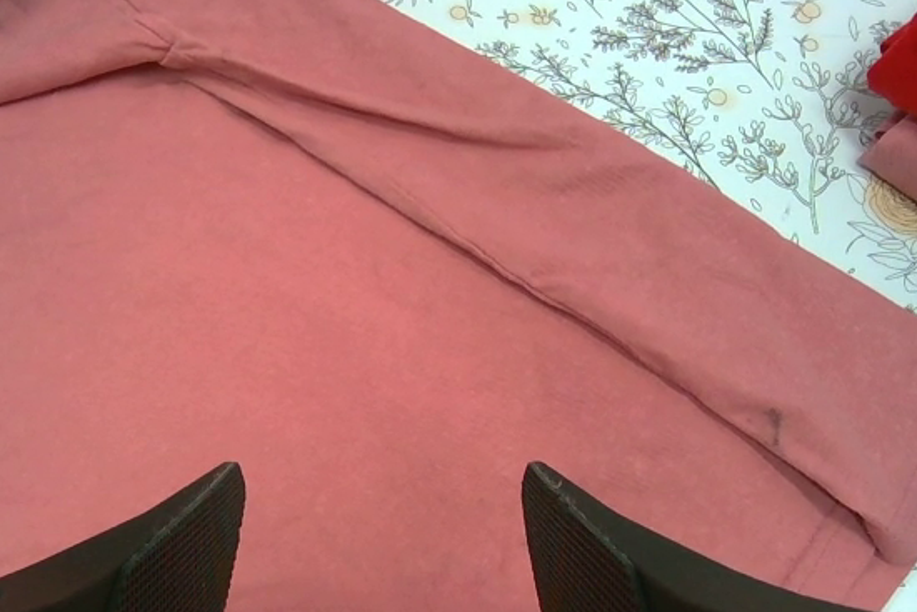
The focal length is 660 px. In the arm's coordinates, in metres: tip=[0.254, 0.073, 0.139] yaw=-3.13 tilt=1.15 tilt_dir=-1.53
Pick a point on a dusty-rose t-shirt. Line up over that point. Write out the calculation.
Dusty-rose t-shirt: pixel (180, 229)
Where the gripper would land: (402, 524)
Error right in the image ≈ -0.105 m
Error up in the image ≈ 0.137 m
Image right, in the arm's axes = (cos(yaw), sin(yaw)) = (cos(-3.13), sin(-3.13)) = (-1.000, -0.012)
Image up, in the arm's axes = (-sin(yaw), cos(yaw)) = (0.012, -1.000)
Move = error right × image right + error up × image up = -0.105 × (-1.000, -0.012) + 0.137 × (0.012, -1.000) = (0.107, -0.136) m
Goal = tip + move = (0.254, 0.073) + (0.107, -0.136) = (0.361, -0.063) m
Length of the move = √(0.107² + (-0.136)²) = 0.173 m
Lined up before the move (within 0.02 m)? 0.173 ≥ 0.02, so no
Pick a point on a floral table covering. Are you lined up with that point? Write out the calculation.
Floral table covering: pixel (732, 79)
Where the gripper would land: (402, 524)
Error right in the image ≈ 0.159 m
Error up in the image ≈ 0.209 m
Image right, in the arm's axes = (cos(yaw), sin(yaw)) = (cos(-3.13), sin(-3.13)) = (-1.000, -0.012)
Image up, in the arm's axes = (-sin(yaw), cos(yaw)) = (0.012, -1.000)
Move = error right × image right + error up × image up = 0.159 × (-1.000, -0.012) + 0.209 × (0.012, -1.000) = (-0.156, -0.211) m
Goal = tip + move = (0.254, 0.073) + (-0.156, -0.211) = (0.098, -0.138) m
Length of the move = √((-0.156)² + (-0.211)²) = 0.262 m
Lined up (within 0.02 m)? 0.262 ≥ 0.02, so no
